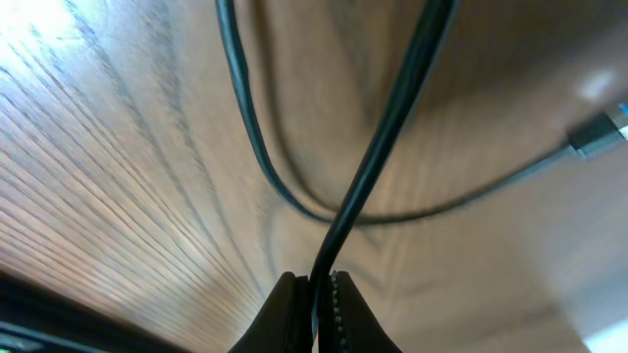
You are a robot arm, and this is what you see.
When you look at this photo, can you tell me which of the two, pixel (81, 337) or pixel (491, 313), is positioned farther away from the camera that took it?
A) pixel (81, 337) B) pixel (491, 313)
B
So how far is pixel (604, 155) from pixel (197, 57)?
A) 21 inches B) 14 inches C) 9 inches
C
Camera-to-pixel (604, 155) range?
A) 71 inches B) 15 inches C) 7 inches D) 33 inches
C
Tell me how far into the scene pixel (504, 195) sits, measured from the camera.
A) 3 inches B) 8 inches C) 11 inches D) 5 inches
B
